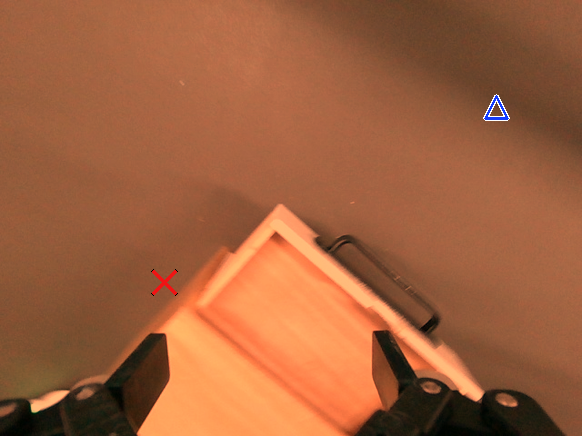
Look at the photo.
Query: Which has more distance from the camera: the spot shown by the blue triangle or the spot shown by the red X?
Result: The spot shown by the red X is farther.
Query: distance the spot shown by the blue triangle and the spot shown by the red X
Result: The distance is about 0.581 meters.
